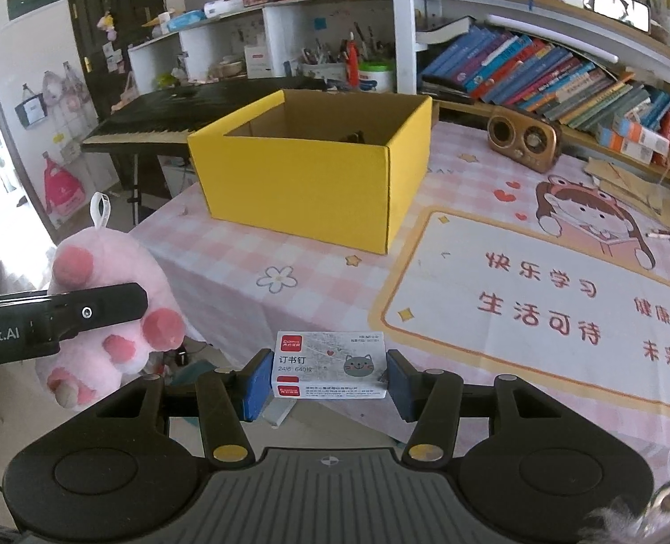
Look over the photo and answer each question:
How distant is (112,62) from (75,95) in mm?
493

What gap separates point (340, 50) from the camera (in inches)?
32.53

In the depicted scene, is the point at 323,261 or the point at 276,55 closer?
the point at 323,261

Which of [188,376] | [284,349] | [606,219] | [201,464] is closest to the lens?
[201,464]

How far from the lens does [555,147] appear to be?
41.5cm

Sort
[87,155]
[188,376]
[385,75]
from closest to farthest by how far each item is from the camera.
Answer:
[385,75]
[188,376]
[87,155]

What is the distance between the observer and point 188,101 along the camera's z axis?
0.82m

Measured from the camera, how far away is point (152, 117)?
825 millimetres

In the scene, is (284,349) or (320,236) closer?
(284,349)

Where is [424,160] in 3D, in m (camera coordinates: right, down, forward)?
(0.120, -0.149, 0.418)

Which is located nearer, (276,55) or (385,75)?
(385,75)

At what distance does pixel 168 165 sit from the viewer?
52.52 inches

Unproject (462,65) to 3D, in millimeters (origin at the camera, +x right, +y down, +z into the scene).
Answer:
(289, -466, 606)

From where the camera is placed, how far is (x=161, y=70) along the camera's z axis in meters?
1.14

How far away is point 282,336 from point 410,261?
20.7cm

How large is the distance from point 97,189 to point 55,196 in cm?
37.8

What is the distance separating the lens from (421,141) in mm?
373

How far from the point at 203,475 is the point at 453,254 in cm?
31.8

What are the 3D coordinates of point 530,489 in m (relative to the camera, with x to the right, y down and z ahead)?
(0.034, 0.037, 0.041)

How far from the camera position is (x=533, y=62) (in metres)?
0.51

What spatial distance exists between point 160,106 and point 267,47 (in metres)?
0.40

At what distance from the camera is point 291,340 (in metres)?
0.14

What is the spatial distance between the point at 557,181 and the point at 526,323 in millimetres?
332
